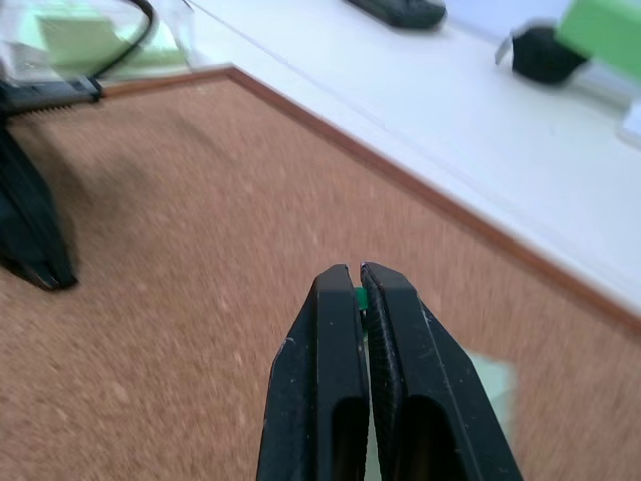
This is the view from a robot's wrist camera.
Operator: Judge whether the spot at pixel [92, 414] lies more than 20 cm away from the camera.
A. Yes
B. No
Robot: B
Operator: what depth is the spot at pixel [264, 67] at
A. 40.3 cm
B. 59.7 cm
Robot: A
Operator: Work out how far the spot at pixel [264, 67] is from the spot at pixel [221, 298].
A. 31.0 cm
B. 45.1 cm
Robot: A
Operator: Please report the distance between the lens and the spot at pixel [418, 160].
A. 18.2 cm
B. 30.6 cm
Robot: B
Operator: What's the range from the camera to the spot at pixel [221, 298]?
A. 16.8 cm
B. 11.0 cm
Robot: A
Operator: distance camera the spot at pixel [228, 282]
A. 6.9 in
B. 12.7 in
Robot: A
